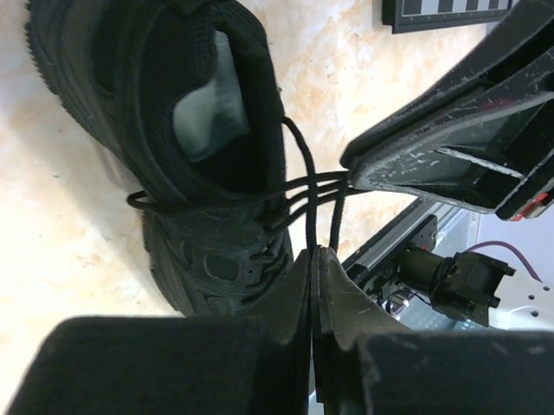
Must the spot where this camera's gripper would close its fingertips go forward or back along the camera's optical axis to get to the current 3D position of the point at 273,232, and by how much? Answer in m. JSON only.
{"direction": "forward", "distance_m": 0.054}

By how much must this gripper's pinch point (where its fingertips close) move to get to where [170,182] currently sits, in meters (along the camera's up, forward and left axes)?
(0.030, 0.026, 0.064)

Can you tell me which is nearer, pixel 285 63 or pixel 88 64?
pixel 88 64

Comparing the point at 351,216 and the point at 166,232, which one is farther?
the point at 351,216

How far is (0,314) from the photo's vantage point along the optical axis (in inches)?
8.93

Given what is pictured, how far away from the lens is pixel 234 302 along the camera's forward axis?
0.246 meters

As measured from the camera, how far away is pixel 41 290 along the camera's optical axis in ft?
0.777

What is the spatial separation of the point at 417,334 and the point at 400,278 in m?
0.534

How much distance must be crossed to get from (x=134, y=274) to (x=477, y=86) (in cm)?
24.3

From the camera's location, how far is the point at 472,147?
15.3 centimetres

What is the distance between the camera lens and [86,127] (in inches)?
8.49

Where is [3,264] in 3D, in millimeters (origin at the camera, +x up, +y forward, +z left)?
(-31, 220, 148)

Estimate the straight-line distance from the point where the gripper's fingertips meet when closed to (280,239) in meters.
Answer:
0.083

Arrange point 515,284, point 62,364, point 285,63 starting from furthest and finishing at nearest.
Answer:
1. point 515,284
2. point 285,63
3. point 62,364

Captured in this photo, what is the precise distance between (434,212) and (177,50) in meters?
0.541

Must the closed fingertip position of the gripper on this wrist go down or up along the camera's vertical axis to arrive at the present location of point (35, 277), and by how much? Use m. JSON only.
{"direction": "down", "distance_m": 0.021}

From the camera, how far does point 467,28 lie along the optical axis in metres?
0.491

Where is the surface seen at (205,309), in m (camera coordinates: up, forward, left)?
(-0.069, 0.258, 0.047)

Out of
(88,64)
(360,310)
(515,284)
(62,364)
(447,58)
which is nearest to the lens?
(62,364)

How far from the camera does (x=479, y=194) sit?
171 millimetres

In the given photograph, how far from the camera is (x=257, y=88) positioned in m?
0.186

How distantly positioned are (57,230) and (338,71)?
0.261 m

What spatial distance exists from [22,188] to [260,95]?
0.453 feet

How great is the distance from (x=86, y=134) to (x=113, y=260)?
3.33 inches

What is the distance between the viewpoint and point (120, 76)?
0.155 metres

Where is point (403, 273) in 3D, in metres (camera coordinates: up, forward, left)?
(-0.096, 0.525, -0.184)

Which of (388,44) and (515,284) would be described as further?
(515,284)
